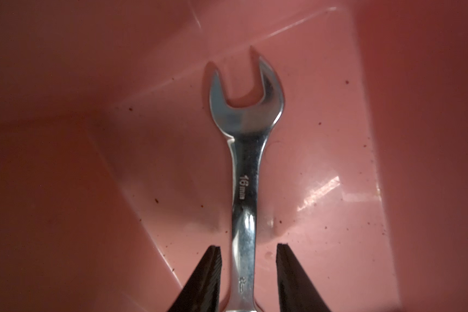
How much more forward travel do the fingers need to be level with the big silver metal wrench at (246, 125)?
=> 2cm
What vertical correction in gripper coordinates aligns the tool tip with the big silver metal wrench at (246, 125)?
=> Up 6cm
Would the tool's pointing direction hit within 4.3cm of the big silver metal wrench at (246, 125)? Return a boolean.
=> False
